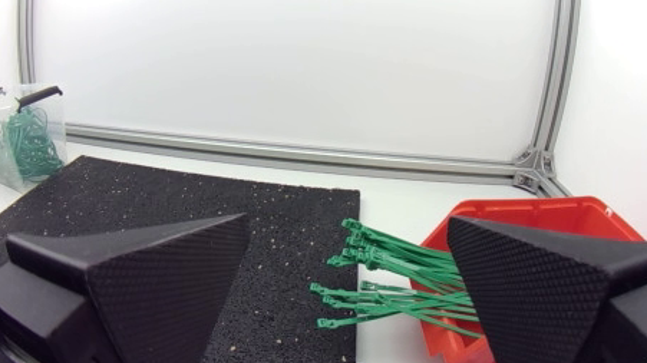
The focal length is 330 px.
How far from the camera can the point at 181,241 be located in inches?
2.98

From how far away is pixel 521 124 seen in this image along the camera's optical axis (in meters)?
0.565

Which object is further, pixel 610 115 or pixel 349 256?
pixel 610 115

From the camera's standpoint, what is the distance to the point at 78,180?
0.488 m

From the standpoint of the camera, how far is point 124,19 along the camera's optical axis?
55.8 cm

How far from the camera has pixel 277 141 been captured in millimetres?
646

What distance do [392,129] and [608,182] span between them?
41.0cm

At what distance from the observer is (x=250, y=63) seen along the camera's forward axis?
580 millimetres

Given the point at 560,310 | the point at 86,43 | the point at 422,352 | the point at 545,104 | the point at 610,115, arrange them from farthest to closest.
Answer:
the point at 86,43
the point at 545,104
the point at 610,115
the point at 422,352
the point at 560,310

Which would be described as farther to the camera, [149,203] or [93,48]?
[93,48]

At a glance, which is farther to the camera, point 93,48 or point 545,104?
point 93,48

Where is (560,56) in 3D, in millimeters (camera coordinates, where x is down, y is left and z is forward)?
(-219, -436, 453)

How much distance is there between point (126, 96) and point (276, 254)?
55.1cm

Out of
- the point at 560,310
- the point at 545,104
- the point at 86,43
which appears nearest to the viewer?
the point at 560,310

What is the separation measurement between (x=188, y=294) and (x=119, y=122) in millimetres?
773

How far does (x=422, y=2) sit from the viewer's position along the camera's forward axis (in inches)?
19.24

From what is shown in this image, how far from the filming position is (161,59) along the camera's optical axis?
594mm

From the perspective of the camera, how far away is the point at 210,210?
0.456 m

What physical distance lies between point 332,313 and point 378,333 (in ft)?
0.164

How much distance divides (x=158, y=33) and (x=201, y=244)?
657 millimetres

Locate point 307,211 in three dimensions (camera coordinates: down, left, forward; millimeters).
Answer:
(44, 23, 472)

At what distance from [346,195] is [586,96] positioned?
45.9 centimetres

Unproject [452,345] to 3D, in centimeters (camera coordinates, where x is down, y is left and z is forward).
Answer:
(12.7, -9.3, 21.1)
